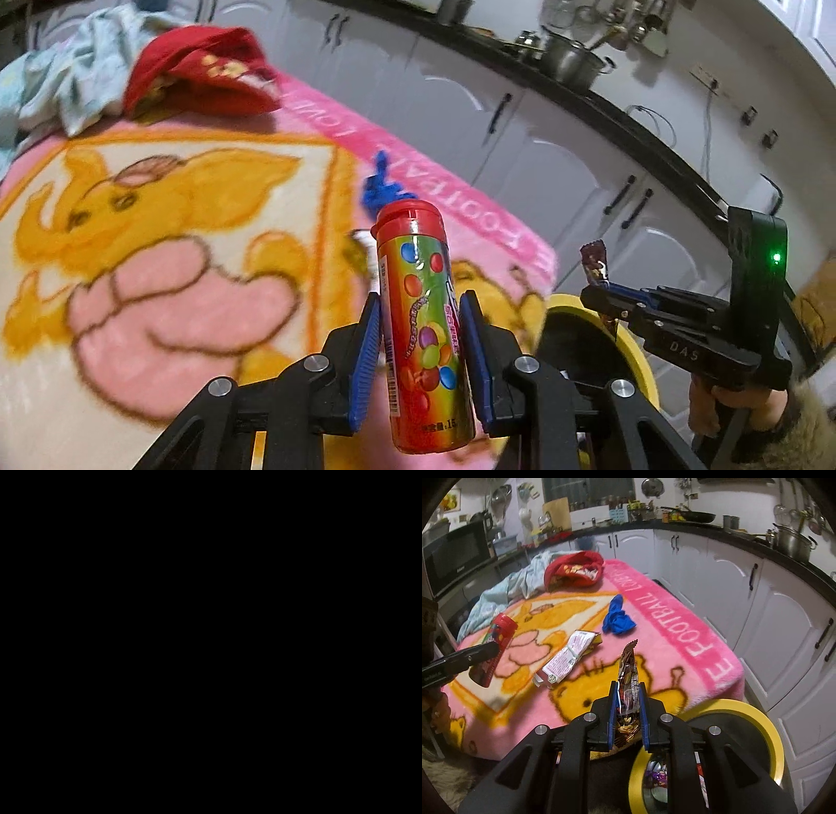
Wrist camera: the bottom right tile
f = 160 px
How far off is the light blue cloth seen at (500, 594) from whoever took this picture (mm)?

Around 459 millimeters.

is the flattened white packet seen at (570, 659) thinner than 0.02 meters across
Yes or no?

No.

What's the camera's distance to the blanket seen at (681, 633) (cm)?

28.9 centimeters, roughly.

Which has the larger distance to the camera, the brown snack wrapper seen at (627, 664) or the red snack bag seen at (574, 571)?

I'd go with the red snack bag.

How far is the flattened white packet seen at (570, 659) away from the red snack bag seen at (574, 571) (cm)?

Somewhere around 31.2 centimeters.

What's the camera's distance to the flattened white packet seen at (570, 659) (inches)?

The camera is 9.6 inches from the flattened white packet seen at (570, 659).

